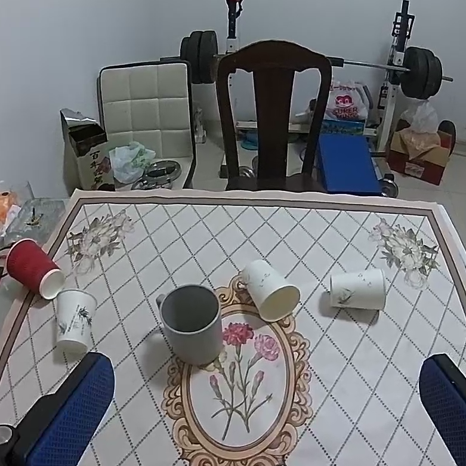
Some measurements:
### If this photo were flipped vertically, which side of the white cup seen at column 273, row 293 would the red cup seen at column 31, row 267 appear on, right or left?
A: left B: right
A: left

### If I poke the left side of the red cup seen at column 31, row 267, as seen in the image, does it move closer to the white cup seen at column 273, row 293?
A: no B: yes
B: yes

